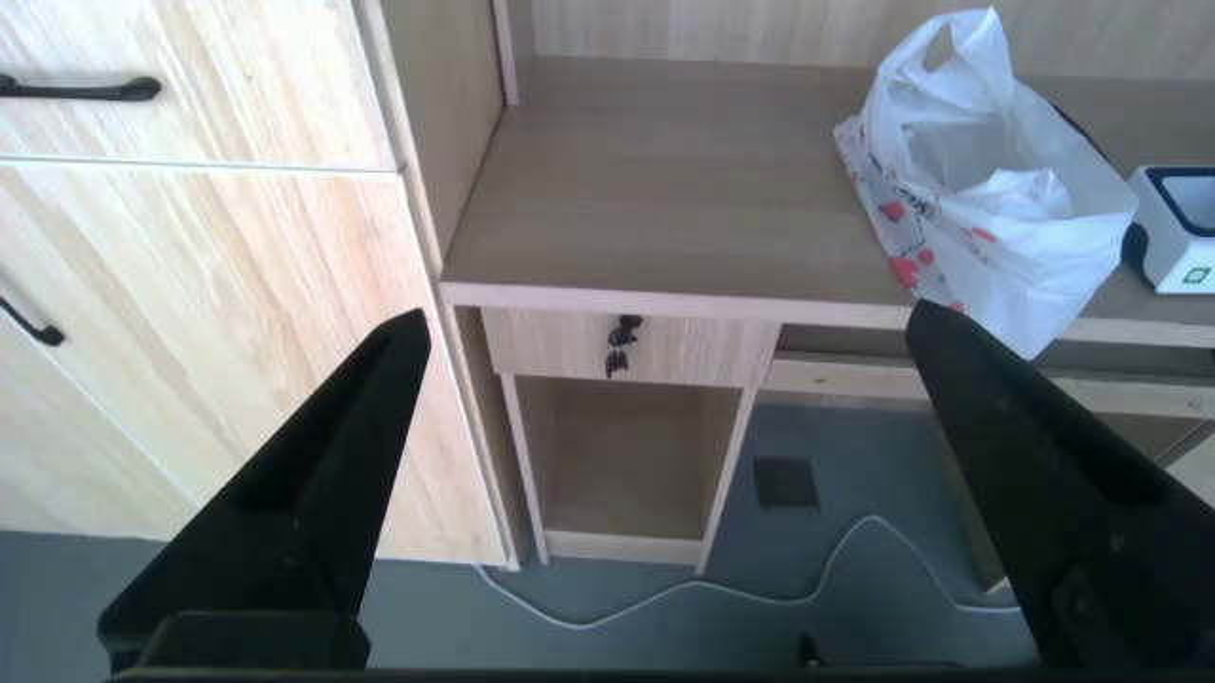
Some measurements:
### Determine whether the bag at x=1001, y=205 is narrower than 30in. (Y/N)
Y.

